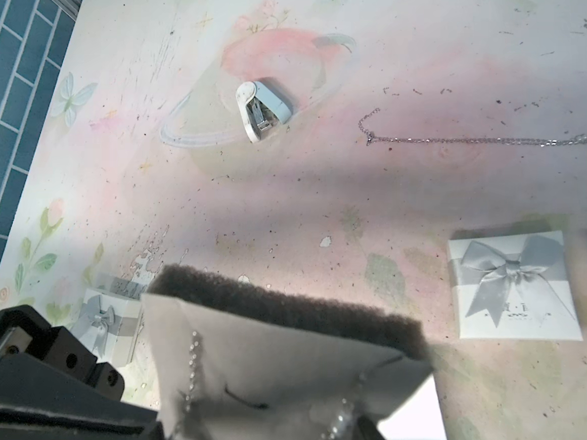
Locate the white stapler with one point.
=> column 263, row 109
